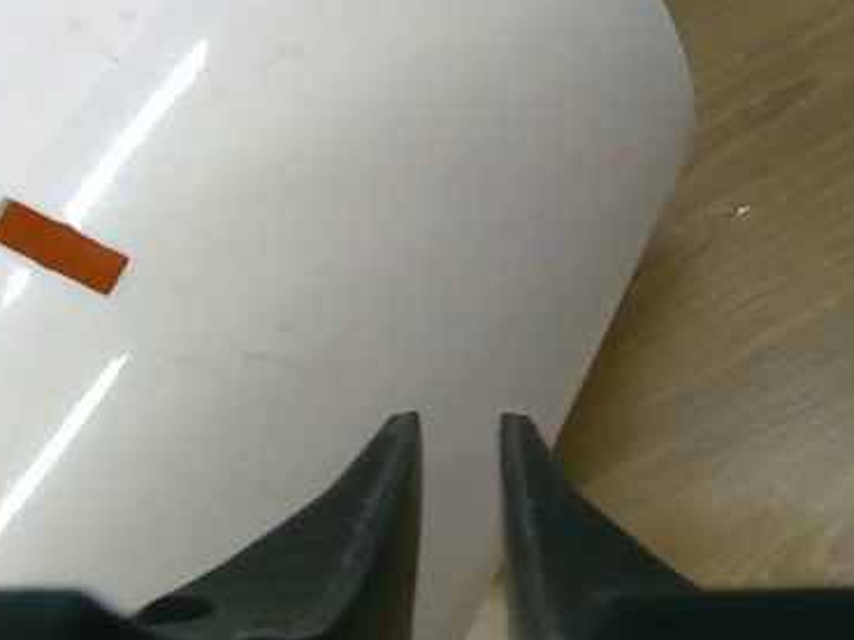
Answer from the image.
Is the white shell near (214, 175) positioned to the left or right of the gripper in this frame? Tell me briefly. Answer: Going by the photo, left.
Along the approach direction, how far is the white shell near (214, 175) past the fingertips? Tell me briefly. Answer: 3.2 centimetres in the pointing direction.
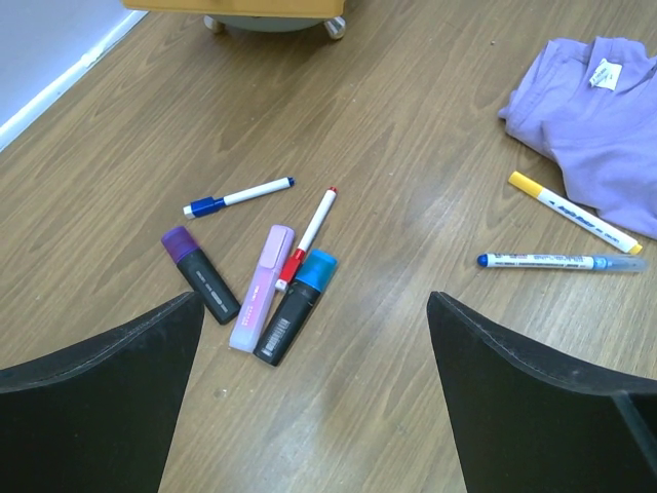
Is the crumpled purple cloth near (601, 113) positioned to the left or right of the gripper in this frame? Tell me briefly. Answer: Going by the photo, right.
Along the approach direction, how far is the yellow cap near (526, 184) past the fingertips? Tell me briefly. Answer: 20.3 centimetres in the pointing direction.
